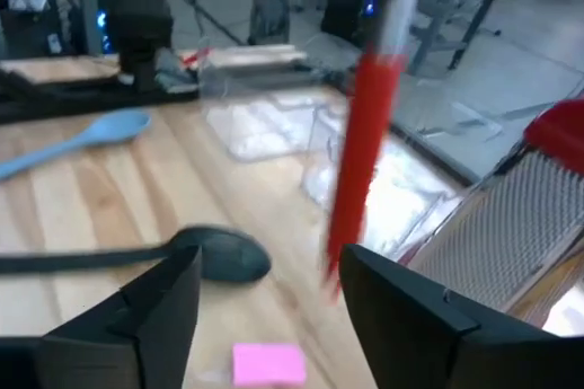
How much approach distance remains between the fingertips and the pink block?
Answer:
13.6 cm
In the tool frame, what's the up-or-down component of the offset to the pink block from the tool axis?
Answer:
17.3 cm down
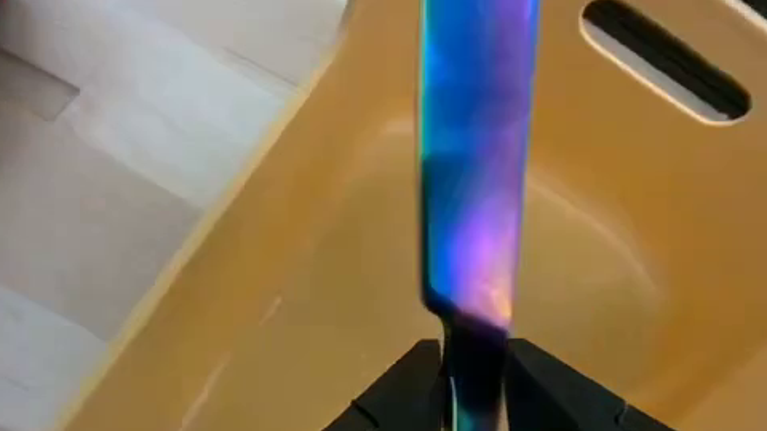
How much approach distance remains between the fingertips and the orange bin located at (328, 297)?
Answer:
4.6 cm
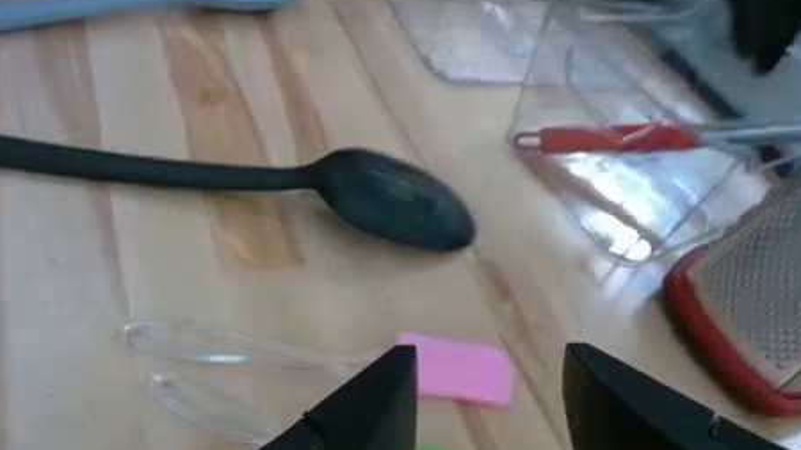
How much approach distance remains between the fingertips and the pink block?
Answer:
15.9 cm
